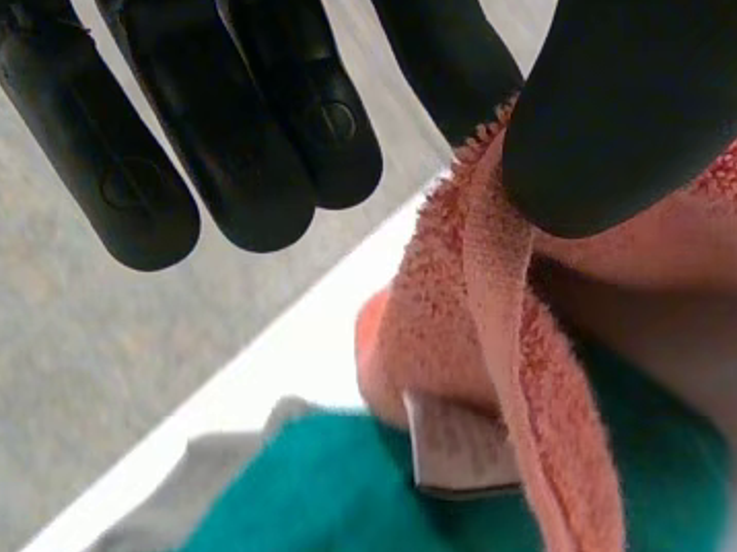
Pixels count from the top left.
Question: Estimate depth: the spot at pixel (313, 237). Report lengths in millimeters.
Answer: I'd say 644 mm.

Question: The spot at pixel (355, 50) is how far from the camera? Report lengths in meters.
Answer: Maybe 0.634 m.

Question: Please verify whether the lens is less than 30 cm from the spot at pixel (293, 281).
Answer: no

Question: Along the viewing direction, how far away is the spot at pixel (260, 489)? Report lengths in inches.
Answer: Approximately 12.7 in.

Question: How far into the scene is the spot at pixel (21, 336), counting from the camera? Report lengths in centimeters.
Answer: Close to 56.9 cm.

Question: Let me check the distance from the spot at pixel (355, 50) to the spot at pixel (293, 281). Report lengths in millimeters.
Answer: I get 189 mm.

